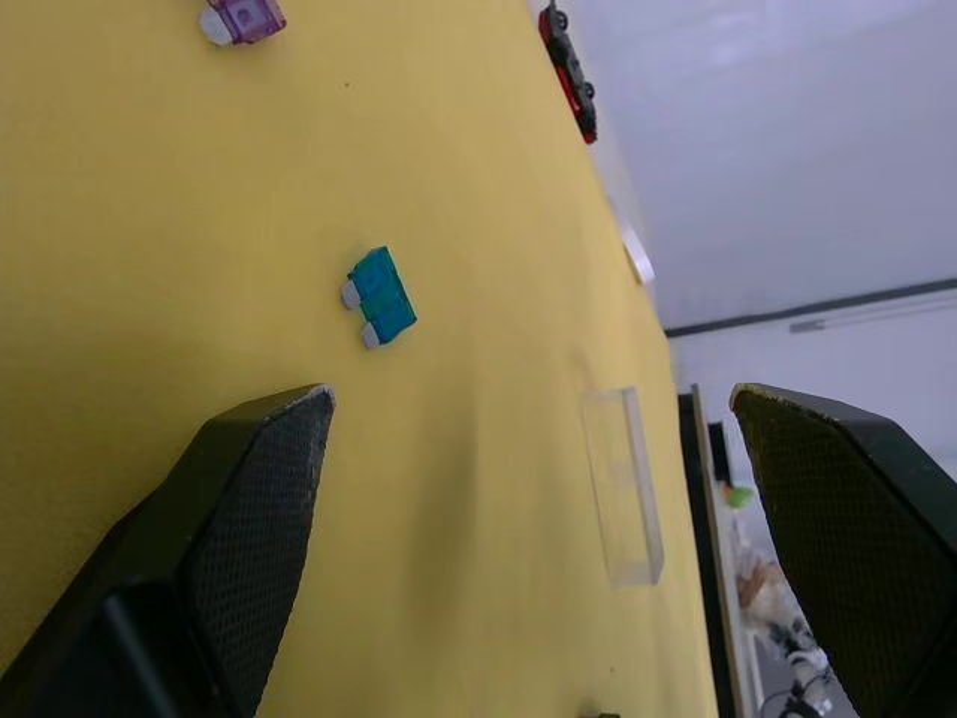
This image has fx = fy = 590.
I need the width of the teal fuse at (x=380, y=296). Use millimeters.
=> 13 mm
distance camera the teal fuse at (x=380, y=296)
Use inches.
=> 4.8 in
